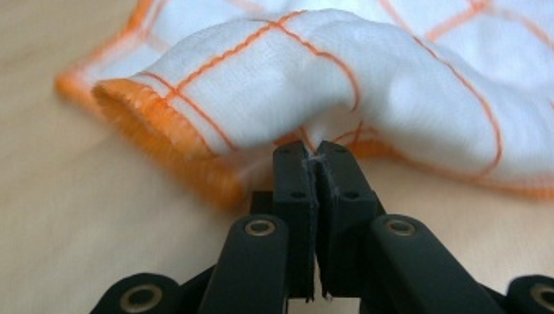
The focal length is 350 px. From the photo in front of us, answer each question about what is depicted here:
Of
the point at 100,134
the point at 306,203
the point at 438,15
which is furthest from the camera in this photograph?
the point at 438,15

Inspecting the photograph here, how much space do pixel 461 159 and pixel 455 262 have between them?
77 millimetres

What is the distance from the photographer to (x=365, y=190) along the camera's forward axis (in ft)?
0.261

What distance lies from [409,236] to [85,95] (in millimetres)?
138

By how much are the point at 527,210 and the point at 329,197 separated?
0.291 ft

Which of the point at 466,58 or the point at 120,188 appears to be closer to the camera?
the point at 120,188

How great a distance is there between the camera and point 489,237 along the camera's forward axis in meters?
0.121

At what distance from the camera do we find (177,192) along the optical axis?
0.420 feet

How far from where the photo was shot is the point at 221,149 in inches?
3.99

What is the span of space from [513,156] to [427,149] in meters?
0.035

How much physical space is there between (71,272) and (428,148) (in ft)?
0.413

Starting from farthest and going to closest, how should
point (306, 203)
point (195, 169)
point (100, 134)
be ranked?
1. point (100, 134)
2. point (195, 169)
3. point (306, 203)

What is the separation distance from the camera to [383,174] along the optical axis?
0.416 ft

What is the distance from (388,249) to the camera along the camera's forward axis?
0.213ft

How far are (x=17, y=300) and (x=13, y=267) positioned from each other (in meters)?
0.011

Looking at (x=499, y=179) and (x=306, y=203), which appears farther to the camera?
(x=499, y=179)

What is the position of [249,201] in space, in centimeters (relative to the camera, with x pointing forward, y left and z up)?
(11.3, 0.9, -1.4)

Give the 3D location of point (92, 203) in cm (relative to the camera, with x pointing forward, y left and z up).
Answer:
(12.6, 6.6, -1.7)

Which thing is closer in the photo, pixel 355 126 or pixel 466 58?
pixel 355 126

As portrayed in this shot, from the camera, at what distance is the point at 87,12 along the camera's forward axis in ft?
0.555

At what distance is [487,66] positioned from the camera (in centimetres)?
15.0

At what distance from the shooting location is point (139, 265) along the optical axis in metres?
0.117

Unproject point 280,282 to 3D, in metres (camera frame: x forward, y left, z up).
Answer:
(0.057, -0.001, -0.020)
